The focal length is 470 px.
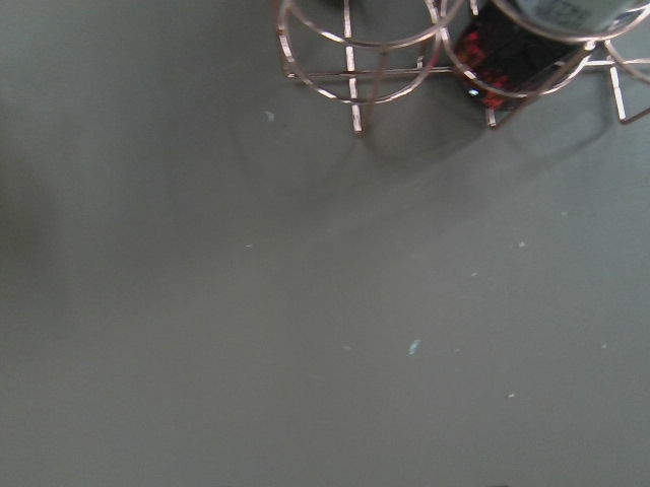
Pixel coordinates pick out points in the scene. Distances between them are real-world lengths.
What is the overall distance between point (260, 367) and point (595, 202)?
0.247 m

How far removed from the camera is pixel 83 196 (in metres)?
0.306

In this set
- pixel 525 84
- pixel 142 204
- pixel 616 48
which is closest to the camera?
pixel 525 84

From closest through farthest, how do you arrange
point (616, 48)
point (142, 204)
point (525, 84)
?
point (525, 84) < point (142, 204) < point (616, 48)

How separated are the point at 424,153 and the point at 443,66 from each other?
6.2cm

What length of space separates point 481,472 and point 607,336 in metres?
0.120

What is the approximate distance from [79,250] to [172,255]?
5.9cm

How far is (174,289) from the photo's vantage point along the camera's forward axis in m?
0.302

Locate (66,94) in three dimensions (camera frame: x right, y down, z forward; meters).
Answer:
(-0.171, -0.100, 0.312)

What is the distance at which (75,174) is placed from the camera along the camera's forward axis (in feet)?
1.007

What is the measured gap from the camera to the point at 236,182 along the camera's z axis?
0.310m

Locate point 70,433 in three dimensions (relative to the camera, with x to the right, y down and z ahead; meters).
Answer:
(-0.158, 0.116, 0.291)

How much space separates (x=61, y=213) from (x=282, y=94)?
0.163m

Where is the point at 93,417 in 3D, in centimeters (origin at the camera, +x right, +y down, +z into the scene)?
(-14.4, 10.6, 29.2)

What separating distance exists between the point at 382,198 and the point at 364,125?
5.0 centimetres

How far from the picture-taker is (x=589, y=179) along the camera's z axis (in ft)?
1.044

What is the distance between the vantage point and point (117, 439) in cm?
29.1

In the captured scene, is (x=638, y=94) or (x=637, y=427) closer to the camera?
(x=637, y=427)

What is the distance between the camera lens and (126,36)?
31.7 centimetres

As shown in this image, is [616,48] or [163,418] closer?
[163,418]

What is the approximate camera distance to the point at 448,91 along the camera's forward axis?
0.321 m

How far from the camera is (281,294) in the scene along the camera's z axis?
30.3 centimetres

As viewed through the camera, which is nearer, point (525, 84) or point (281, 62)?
point (525, 84)
